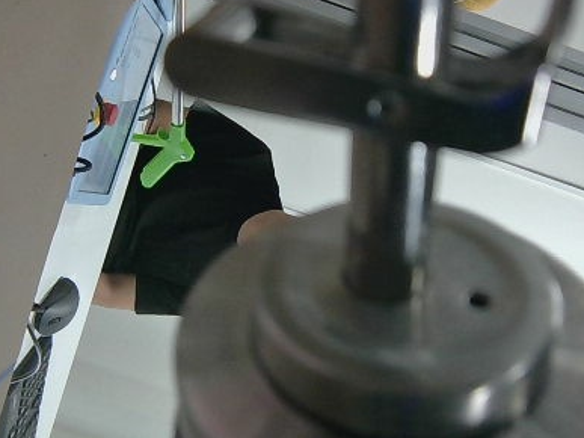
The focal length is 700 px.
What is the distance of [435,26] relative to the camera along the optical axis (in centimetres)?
12.1

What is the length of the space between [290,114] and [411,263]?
3.8 cm

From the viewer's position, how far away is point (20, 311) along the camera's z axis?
2.046 ft

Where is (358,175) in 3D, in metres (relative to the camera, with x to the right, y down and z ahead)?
(0.013, -0.008, 0.133)

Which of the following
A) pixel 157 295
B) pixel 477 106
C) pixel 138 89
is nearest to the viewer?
pixel 477 106

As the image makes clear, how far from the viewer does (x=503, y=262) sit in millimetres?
148

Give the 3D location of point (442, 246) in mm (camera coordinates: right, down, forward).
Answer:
(33, 6, 153)

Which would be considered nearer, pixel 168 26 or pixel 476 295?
pixel 476 295

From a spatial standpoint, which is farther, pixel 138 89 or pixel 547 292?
pixel 138 89

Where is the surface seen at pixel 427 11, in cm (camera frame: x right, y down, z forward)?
(2.4, -3.6, 11.9)

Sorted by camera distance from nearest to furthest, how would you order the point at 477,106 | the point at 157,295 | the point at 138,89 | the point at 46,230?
the point at 477,106 < the point at 46,230 < the point at 138,89 < the point at 157,295

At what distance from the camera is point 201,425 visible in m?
0.130

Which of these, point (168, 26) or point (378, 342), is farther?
point (168, 26)

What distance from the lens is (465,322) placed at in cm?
13.3

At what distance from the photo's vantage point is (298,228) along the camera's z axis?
159mm

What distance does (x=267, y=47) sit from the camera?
0.429 feet

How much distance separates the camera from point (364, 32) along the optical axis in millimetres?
125

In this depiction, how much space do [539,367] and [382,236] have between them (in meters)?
0.037

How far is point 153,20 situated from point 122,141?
0.190 metres

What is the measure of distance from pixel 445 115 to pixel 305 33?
46 millimetres

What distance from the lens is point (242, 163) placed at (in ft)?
5.317

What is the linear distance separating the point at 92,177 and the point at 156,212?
63.0 centimetres

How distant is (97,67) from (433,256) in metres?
0.497
